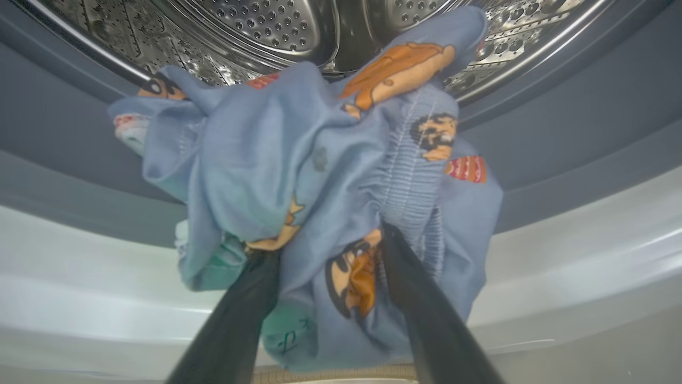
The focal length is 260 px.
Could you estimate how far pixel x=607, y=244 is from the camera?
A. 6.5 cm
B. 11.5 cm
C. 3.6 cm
B
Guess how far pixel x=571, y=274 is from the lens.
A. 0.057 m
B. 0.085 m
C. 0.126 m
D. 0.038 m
C
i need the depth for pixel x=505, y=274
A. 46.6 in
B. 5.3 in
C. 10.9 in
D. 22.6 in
B
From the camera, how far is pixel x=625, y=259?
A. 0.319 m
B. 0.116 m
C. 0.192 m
B
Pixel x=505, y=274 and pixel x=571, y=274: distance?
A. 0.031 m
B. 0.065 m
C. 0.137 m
A
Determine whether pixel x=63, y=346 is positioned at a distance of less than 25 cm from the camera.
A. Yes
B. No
A
